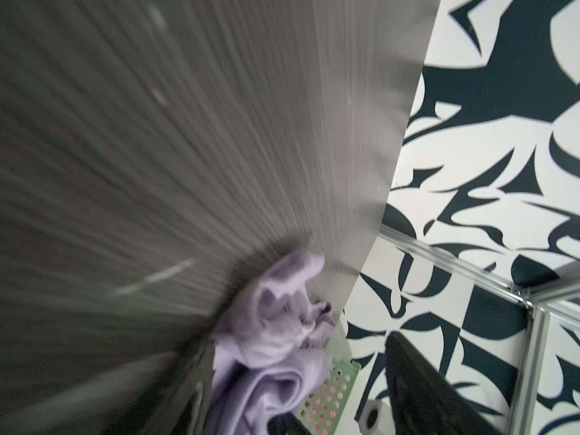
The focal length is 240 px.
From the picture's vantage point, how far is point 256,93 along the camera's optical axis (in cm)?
7.1

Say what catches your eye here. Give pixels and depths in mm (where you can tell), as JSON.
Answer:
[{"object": "pale green perforated basket", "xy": [332, 399], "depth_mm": 446}, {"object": "bunched lilac t-shirt", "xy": [271, 339]}]

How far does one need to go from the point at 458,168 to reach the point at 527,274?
0.38 metres

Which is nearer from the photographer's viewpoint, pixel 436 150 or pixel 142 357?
pixel 142 357

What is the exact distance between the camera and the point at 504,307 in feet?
2.17

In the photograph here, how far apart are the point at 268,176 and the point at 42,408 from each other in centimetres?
8.1

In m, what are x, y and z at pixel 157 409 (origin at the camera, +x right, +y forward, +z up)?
(-0.033, 0.063, -0.044)

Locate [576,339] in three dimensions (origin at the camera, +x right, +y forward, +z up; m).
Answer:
(0.717, 0.598, -0.286)

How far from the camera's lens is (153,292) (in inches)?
2.69

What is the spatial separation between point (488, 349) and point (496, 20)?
0.71m

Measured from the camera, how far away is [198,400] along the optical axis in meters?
0.09

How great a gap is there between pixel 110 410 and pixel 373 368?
73.4cm

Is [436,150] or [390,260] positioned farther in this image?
[390,260]

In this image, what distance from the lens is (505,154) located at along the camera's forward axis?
0.39m

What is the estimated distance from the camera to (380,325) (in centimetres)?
70.2

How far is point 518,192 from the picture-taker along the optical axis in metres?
0.43

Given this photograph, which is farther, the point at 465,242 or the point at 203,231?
the point at 465,242

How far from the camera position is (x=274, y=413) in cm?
12.2
